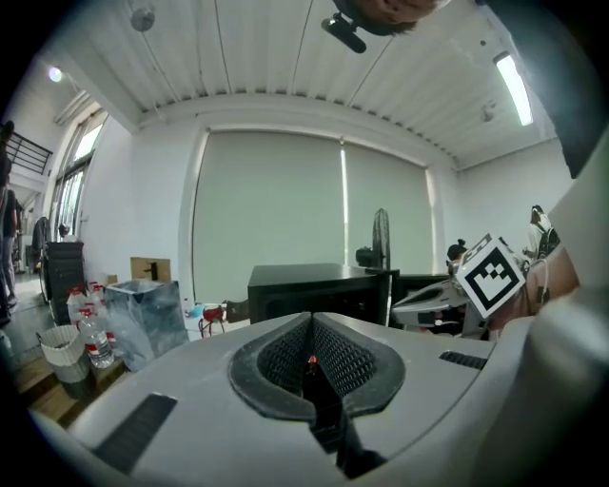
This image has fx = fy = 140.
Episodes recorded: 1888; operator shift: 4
> Is the spot at pixel 254,263 or is the spot at pixel 429,149 the farther one from the camera?
The spot at pixel 429,149
> The spot at pixel 301,156 — depth? In feet, please.
About 5.1 ft
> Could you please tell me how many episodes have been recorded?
1888 episodes
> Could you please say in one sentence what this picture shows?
It shows a fisheye view from a gripper in a bright indoor room, with a black box-shaped object ahead, bottles to the left and a marker cube to the right.
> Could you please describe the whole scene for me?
This is a wide, fisheye view of a white-walled room with a ribbed ceiling and large pale blinds, seen over a grey gripper with dark textured jaws. A black box-shaped object sits beyond the jaws, with a cube bearing a black-and-white square marker to its right. On the left are plastic bottles with red caps, a ribbed pale container and a grey marbled bin-like box.
> How far away from the viewer does the point near 319,286 sit? In feet, please.
About 1.0 ft
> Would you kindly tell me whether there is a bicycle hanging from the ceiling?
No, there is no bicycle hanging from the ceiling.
